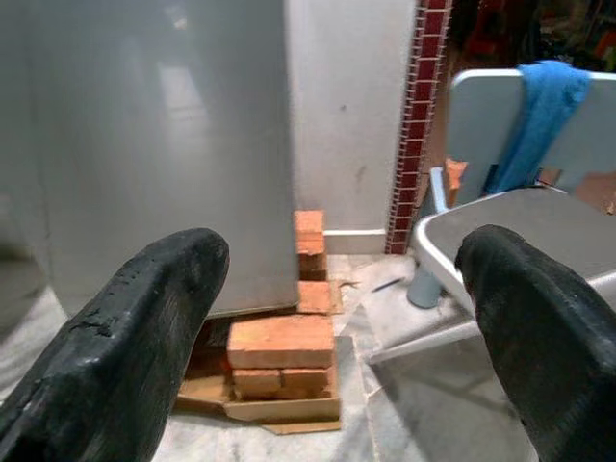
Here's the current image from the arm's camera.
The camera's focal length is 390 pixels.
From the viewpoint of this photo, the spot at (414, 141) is 988 mm away.
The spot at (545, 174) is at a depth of 796 mm.
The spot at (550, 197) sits 739 mm from the camera.
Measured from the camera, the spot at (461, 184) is 838 mm away.
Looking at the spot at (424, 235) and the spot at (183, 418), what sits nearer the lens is the spot at (424, 235).
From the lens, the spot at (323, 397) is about 808 mm away.
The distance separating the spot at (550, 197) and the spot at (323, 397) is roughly 603 mm.
